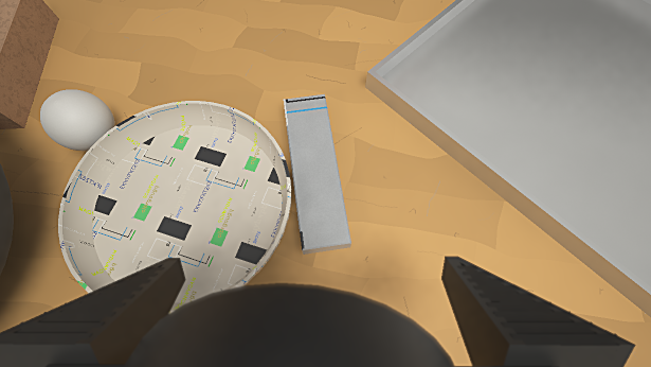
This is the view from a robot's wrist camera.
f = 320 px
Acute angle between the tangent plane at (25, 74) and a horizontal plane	90°
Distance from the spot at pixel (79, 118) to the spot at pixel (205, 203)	3.6 inches
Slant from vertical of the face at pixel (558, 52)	90°
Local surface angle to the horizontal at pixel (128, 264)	0°
